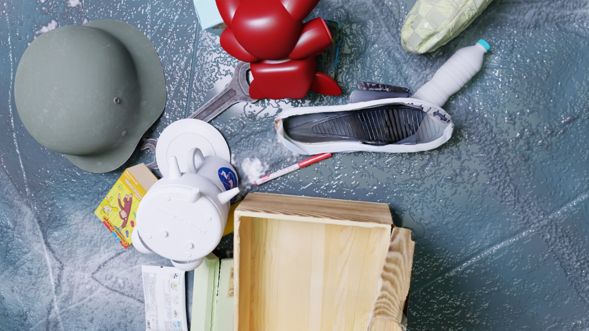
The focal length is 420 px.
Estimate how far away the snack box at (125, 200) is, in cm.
74.2
